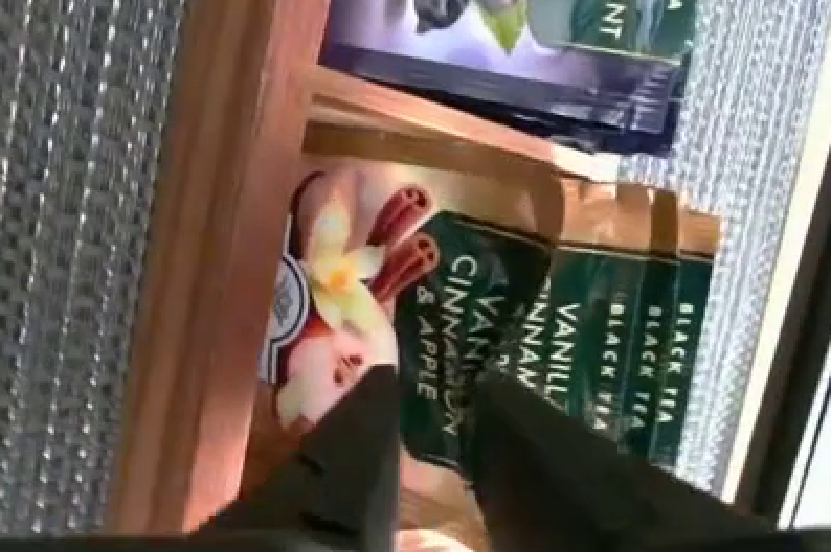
jaw alignment to the green sachet at <482, 325>: right by 9 mm, up by 3 mm
remaining stroke from the jaw tips to the green sachet at <482, 325>: 19 mm
